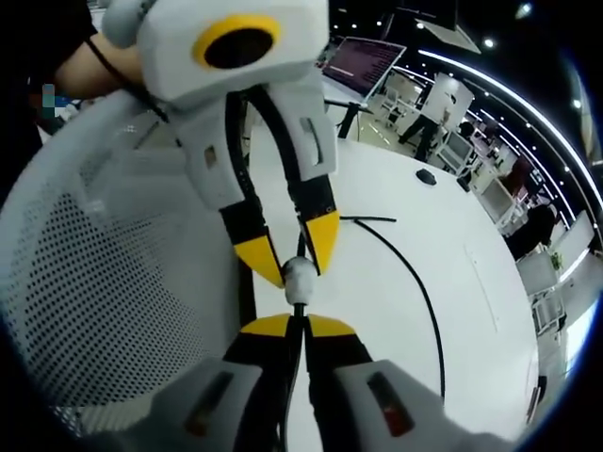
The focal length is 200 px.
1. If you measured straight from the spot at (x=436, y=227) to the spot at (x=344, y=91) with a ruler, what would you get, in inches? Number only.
19.5
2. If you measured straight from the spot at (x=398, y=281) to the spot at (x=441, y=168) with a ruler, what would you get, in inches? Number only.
116.3
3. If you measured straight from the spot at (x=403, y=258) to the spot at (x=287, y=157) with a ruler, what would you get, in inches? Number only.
12.6
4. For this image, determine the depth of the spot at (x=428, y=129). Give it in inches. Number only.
105.9
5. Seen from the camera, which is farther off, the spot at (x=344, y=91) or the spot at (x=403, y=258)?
spot at (x=344, y=91)
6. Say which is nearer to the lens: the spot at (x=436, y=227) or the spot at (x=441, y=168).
spot at (x=436, y=227)
